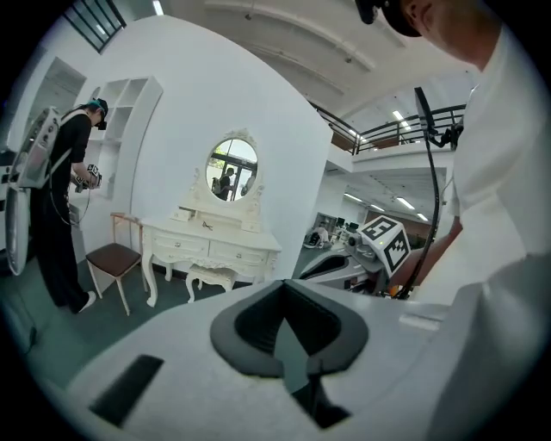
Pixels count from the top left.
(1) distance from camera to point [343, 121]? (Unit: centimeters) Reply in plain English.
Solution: That's 336 centimetres.
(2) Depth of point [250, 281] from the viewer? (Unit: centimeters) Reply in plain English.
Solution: Close to 154 centimetres.
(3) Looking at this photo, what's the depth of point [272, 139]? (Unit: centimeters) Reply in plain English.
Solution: Looks like 125 centimetres.
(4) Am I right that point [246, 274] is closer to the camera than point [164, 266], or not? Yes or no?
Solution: Yes
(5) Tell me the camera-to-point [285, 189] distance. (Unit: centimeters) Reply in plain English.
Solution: Roughly 143 centimetres from the viewpoint.
